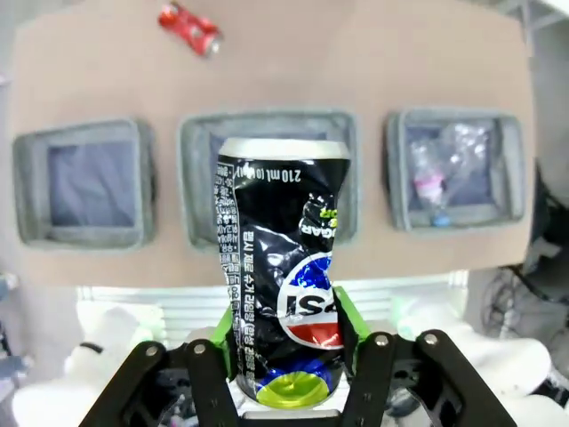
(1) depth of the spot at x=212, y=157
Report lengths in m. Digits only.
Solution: 0.553
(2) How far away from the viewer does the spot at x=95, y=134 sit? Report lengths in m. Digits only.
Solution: 0.528
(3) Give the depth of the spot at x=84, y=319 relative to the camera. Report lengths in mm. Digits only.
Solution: 740
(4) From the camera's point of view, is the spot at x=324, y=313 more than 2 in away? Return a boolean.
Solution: True
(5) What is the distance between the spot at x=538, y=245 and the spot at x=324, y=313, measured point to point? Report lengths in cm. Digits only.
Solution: 200.0
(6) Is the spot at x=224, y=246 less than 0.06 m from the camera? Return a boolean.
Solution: False
